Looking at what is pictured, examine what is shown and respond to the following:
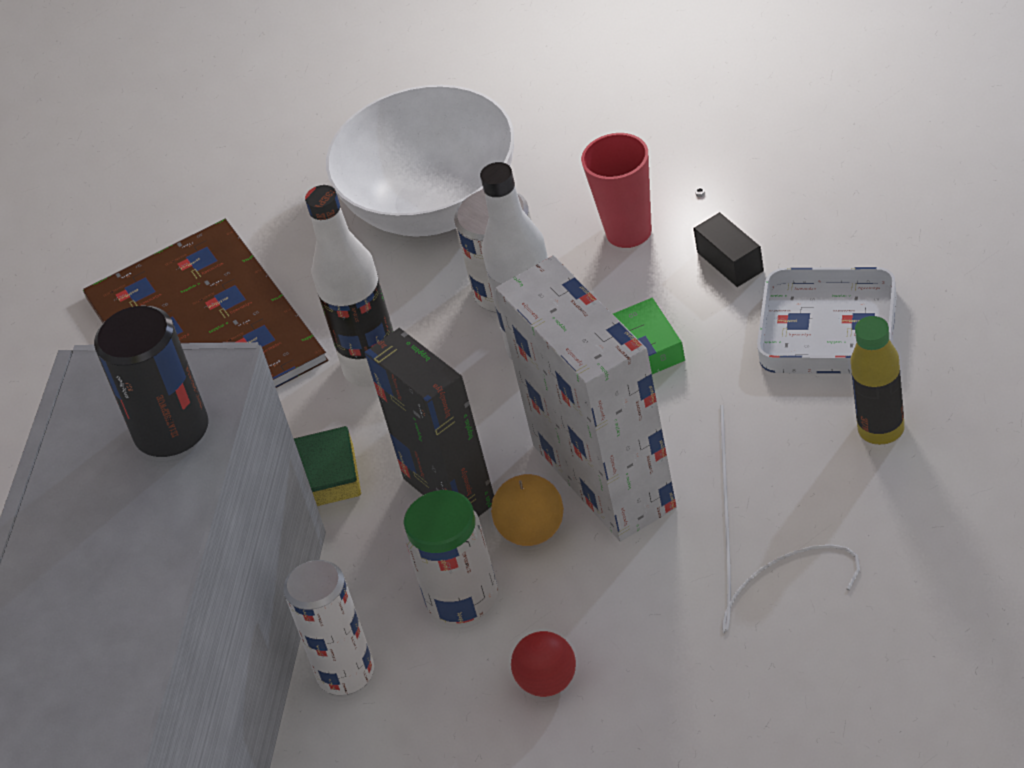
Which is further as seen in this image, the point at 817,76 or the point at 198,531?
the point at 817,76

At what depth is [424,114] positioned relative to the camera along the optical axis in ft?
8.857

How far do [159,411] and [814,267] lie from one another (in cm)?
72.0

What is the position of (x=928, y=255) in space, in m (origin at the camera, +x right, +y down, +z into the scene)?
(0.409, -0.126, 2.500)

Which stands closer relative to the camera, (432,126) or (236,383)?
(236,383)

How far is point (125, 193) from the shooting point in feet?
9.077

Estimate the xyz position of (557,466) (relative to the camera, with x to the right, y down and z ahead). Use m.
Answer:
(0.043, 0.077, 2.378)

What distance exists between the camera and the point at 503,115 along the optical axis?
263.6 cm

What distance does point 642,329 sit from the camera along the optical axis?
8.066 feet

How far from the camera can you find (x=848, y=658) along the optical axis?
2190 millimetres

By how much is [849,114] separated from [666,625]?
0.678m

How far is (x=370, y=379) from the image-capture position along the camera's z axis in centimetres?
249.9

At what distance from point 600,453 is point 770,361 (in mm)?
265

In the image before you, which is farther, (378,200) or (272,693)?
(378,200)

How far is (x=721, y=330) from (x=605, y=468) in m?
0.292

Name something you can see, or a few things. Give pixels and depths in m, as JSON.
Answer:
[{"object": "can", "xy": [151, 380], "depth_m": 2.060}, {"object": "tray", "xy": [820, 316], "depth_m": 2.465}]

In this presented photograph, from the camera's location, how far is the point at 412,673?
2.258 metres

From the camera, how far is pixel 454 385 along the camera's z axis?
88.49 inches
